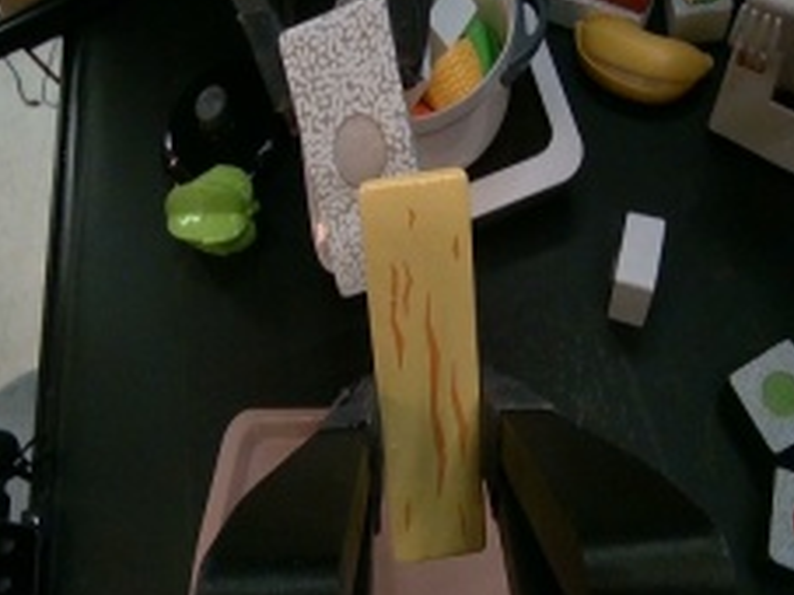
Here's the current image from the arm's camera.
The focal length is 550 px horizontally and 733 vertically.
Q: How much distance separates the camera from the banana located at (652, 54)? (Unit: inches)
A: 12.4 inches
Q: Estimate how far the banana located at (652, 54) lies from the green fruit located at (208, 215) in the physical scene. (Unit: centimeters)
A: 27.9 centimeters
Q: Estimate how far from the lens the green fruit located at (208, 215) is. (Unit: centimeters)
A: 35.2 centimeters
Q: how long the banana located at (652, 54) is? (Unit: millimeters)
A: 73 millimeters
